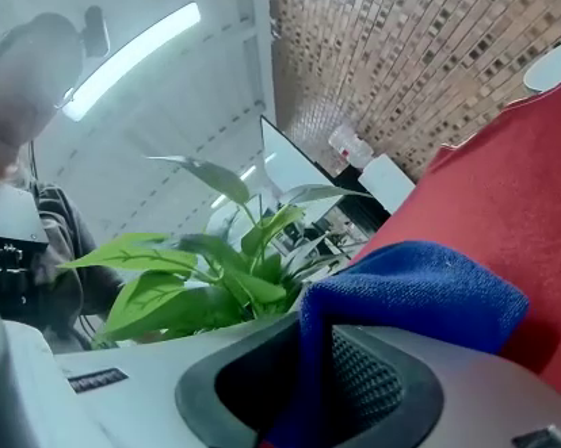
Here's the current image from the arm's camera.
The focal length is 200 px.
> What's the spatial distance between the point at column 374, row 180 and the point at column 208, row 66?
a) 10.7 m
b) 5.1 m
c) 2.4 m
c
> In this picture, how far from the camera is the point at column 148, row 104?
a) 2.0 m
b) 0.6 m
c) 0.4 m
d) 1.1 m
a
> Out of the point at column 366, row 165 and the point at column 212, row 77, which one is the farther away?
a) the point at column 366, row 165
b) the point at column 212, row 77
b
> i need the depth for the point at column 365, row 154
a) 2.6 m
b) 1.8 m
c) 3.8 m
b
